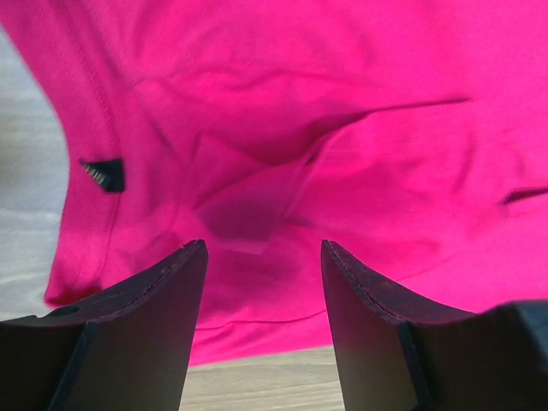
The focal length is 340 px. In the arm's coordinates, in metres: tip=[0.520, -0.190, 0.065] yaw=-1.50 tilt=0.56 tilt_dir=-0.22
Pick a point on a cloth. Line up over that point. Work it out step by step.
Cloth: at (282, 137)
Where the gripper would land: (255, 223)
Error right in the image ≈ 0.016 m
Error up in the image ≈ 0.042 m
Image right, in the arm's axes = (cos(yaw), sin(yaw)) = (cos(-1.50), sin(-1.50)) = (0.071, -0.997)
Image up, in the arm's axes = (-sin(yaw), cos(yaw)) = (0.997, 0.071)
Move = error right × image right + error up × image up = 0.016 × (0.071, -0.997) + 0.042 × (0.997, 0.071) = (0.043, -0.013) m
Target = tip + move = (0.520, -0.190) + (0.043, -0.013) = (0.563, -0.203) m
Distance to move = √(0.043² + (-0.013)²) = 0.045 m
Lined up already (within 0.02 m)? 0.045 ≥ 0.02, so no
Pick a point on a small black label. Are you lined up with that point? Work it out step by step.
Small black label: at (104, 175)
Where the gripper would land: (255, 223)
Error right in the image ≈ -0.071 m
Error up in the image ≈ 0.027 m
Image right, in the arm's axes = (cos(yaw), sin(yaw)) = (cos(-1.50), sin(-1.50)) = (0.071, -0.997)
Image up, in the arm's axes = (-sin(yaw), cos(yaw)) = (0.997, 0.071)
Move = error right × image right + error up × image up = -0.071 × (0.071, -0.997) + 0.027 × (0.997, 0.071) = (0.022, 0.073) m
Target = tip + move = (0.520, -0.190) + (0.022, 0.073) = (0.542, -0.117) m
Distance to move = √(0.022² + 0.073²) = 0.076 m
Lined up (within 0.02 m)? 0.076 ≥ 0.02, so no
